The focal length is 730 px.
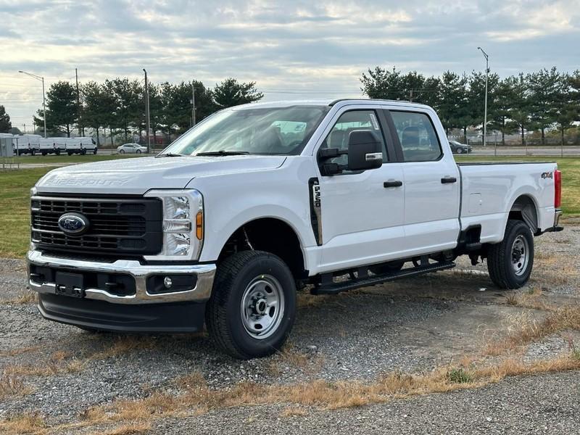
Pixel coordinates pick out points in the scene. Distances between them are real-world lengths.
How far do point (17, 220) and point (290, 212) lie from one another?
11.5 m

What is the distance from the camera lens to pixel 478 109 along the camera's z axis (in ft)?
229

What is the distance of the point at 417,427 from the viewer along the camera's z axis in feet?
13.2

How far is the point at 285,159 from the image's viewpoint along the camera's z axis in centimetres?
588

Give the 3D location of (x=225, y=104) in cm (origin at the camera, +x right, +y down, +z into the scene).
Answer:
(-670, -1178, 7575)

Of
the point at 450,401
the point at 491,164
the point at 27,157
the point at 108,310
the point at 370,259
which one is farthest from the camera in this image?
the point at 27,157

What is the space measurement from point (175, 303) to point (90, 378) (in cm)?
79

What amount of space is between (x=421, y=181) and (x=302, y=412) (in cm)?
336

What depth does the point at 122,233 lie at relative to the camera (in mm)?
5164

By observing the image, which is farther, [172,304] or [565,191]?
[565,191]

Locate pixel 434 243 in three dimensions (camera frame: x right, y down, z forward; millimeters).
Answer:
(1448, 265, 7258)

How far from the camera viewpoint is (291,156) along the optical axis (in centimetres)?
594

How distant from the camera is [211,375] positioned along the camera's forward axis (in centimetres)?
515

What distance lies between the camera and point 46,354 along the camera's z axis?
5.77 meters

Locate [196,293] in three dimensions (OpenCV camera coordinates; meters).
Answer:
(-0.65, 0.53, 5.05)

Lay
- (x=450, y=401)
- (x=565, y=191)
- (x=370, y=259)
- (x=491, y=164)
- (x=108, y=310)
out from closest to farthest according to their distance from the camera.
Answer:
1. (x=450, y=401)
2. (x=108, y=310)
3. (x=370, y=259)
4. (x=491, y=164)
5. (x=565, y=191)

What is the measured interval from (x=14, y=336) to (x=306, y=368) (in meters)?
2.72

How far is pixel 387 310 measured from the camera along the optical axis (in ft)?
24.1

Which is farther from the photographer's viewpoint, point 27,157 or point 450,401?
point 27,157

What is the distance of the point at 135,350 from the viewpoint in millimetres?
5809

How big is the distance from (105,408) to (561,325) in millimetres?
4024

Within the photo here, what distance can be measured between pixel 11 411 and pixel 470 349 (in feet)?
11.4

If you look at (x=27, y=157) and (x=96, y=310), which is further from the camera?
(x=27, y=157)
